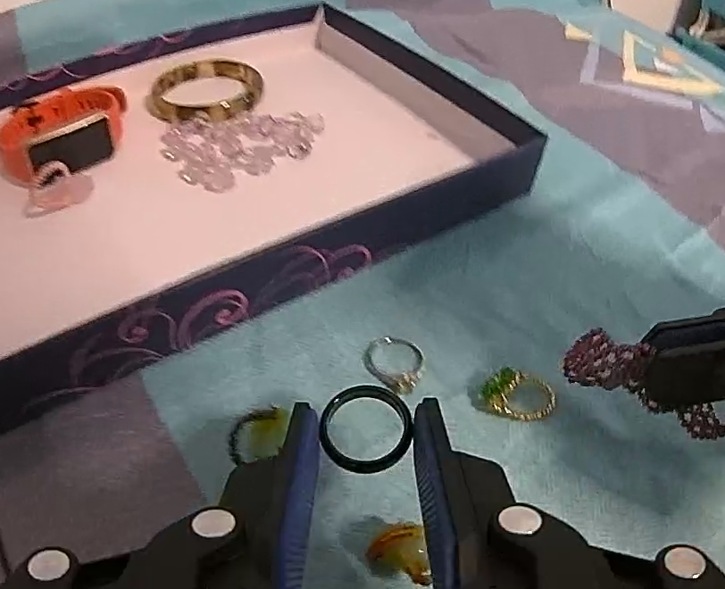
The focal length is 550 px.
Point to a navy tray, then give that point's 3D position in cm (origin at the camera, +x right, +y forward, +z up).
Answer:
(429, 230), at (2.6, 21.2, 2.5)

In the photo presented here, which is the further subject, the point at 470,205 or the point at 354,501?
the point at 470,205

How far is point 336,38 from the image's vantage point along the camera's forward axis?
12.40 inches

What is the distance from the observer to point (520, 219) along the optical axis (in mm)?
231

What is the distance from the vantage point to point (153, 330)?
15.5 centimetres

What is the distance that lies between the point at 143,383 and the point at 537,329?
0.136 m

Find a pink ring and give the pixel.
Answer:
[54, 196]

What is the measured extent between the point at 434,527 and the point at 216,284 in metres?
0.100

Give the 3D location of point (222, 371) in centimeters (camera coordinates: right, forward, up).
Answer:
(-4.4, 16.9, -2.4)

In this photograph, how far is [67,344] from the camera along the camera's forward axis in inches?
5.39

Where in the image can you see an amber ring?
(398,550)

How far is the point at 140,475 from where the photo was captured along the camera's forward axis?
0.465 ft

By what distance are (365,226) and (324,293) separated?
28mm

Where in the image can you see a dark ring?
(366, 428)

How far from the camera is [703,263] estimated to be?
22.3 centimetres

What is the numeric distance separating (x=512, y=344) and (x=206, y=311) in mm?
103

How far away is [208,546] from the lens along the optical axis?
2.90 inches

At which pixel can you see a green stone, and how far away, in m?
[519, 394], 0.172 m

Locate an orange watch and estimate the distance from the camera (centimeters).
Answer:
(62, 136), 20.8 centimeters

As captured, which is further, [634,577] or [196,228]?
[196,228]

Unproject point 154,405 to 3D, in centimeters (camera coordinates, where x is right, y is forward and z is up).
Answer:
(-6.3, 15.8, -3.4)

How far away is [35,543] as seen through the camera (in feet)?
0.399

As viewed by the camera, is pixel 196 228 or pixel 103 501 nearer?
pixel 103 501
